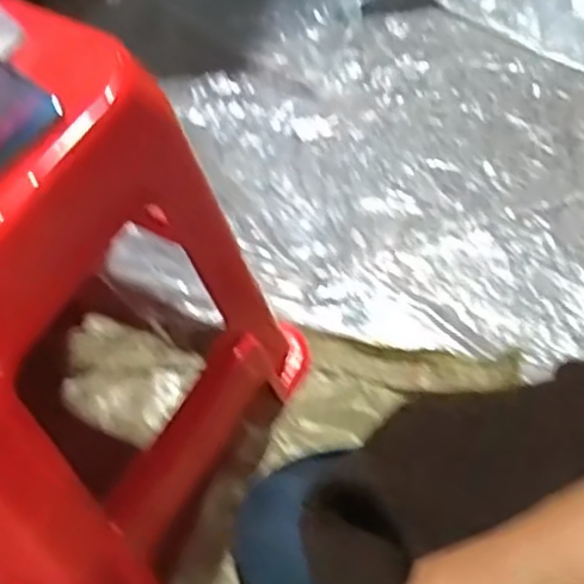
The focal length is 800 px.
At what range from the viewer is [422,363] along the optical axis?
3.137ft

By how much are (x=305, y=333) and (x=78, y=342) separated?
11.18 inches

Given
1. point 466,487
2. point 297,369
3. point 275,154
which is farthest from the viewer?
point 275,154

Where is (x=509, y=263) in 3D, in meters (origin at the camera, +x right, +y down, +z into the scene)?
(0.286, -0.038, 1.046)

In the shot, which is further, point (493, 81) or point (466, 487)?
point (493, 81)

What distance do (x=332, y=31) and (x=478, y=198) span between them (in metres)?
0.37

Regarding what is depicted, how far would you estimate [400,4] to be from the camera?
1301 mm

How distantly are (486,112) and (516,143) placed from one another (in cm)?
7.4

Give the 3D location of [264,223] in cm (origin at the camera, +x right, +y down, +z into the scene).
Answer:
(-3.8, -9.5, 111.3)

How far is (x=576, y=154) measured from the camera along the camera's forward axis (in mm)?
1147

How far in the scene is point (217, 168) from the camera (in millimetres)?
1178

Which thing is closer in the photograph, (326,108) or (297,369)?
(297,369)

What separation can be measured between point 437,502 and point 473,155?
0.82 metres

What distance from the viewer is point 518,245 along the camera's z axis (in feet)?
3.49

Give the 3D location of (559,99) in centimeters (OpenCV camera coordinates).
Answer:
(40.8, -29.3, 120.5)

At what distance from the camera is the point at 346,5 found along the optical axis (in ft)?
4.12

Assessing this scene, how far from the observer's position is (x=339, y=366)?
0.98m

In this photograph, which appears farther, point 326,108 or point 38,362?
point 326,108

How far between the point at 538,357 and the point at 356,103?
495mm

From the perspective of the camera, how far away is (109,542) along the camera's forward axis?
74.0 cm

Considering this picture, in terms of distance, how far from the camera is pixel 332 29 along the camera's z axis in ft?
4.10

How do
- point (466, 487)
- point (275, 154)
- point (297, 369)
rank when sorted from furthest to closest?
point (275, 154) → point (297, 369) → point (466, 487)

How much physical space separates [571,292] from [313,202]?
0.37 metres
